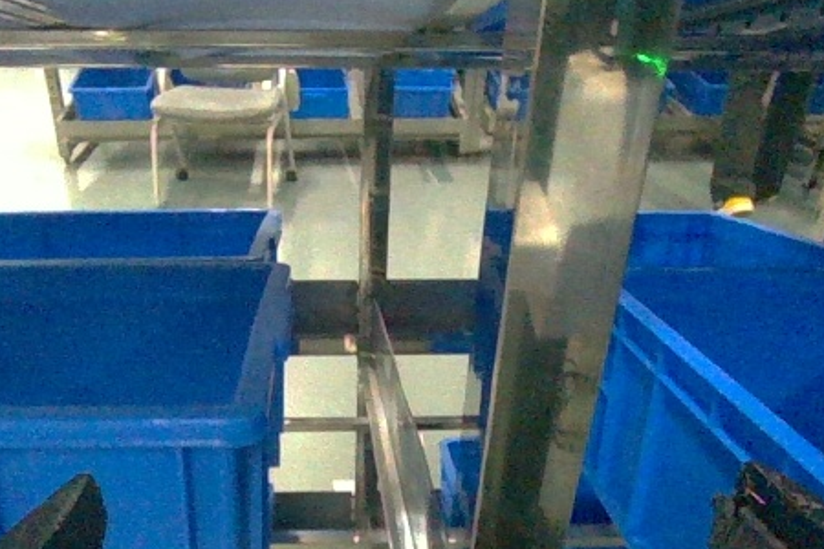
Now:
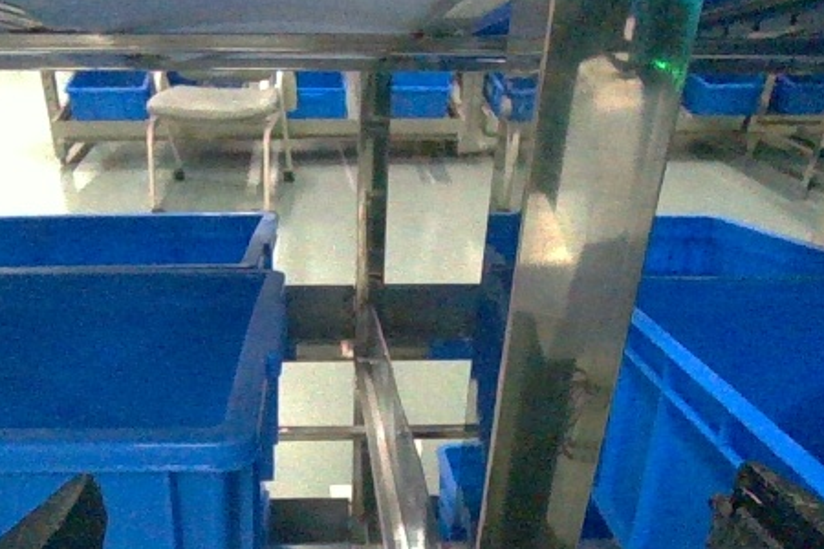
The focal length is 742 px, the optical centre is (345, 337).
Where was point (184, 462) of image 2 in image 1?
[197, 436]
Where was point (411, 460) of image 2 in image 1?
[413, 449]
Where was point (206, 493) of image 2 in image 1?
[217, 468]
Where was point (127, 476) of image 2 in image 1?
[140, 452]
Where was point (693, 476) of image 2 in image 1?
[686, 458]
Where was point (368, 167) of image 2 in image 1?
[371, 165]
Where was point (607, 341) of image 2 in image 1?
[597, 316]
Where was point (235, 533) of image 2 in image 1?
[244, 510]
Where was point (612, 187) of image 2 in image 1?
[600, 170]
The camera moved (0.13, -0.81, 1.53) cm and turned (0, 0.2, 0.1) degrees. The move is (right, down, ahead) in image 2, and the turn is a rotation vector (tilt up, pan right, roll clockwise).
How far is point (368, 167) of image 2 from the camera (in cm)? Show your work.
Same point in image 1: (371, 165)
Lens distortion: small
Corrected for the turn = (371, 165) rotated by (0, -0.2, -0.1) degrees = (368, 165)
Disparity in y = 165 - 167 = -2 px, too small to triangulate
Depth ≈ 97.8 cm
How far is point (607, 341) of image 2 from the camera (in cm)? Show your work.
Same point in image 1: (597, 316)
Lens distortion: small
Corrected for the turn = (597, 316) rotated by (0, -0.2, -0.1) degrees = (594, 316)
Disparity in y = 316 - 341 = -25 px
Pixels from centre = 316 - 337 = -21 px
Depth = (focal length × move down - pixels from centre × move ahead) / disparity = (742 × (-0.81) - (-21) × 1.53) / (-25) = (-601.02 - (-32.13)) / (-25) = -568.89 / (-25) = 22.8 cm
